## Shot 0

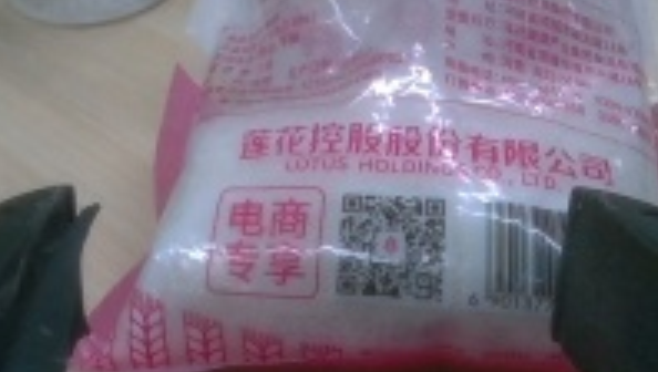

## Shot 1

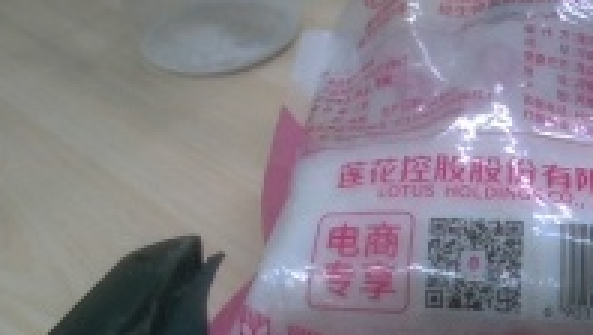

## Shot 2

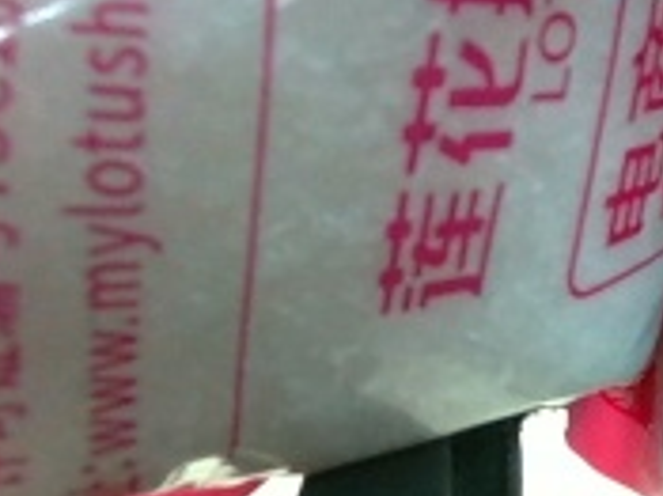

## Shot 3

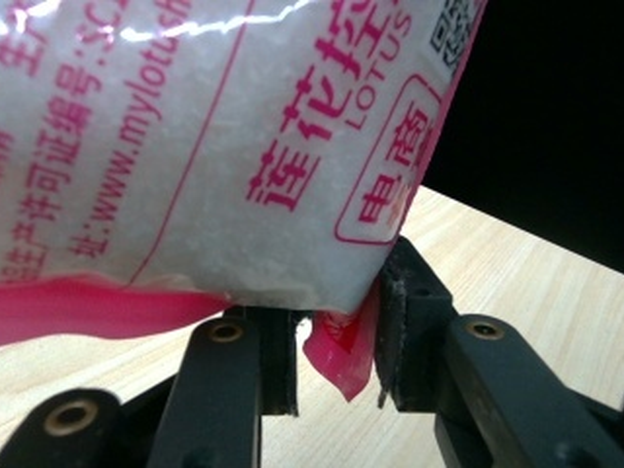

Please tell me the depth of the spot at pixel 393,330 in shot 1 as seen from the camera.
Seen from the camera, the spot at pixel 393,330 in shot 1 lies at a depth of 14.9 cm.
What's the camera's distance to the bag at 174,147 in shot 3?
The distance from the camera to the bag at 174,147 in shot 3 is 5.2 cm.
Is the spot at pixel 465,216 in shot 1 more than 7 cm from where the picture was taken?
yes
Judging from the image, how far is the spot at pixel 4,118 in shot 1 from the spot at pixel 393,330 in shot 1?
The actual distance between the spot at pixel 4,118 in shot 1 and the spot at pixel 393,330 in shot 1 is close to 22.5 cm.
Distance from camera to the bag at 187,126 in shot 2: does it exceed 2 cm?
yes
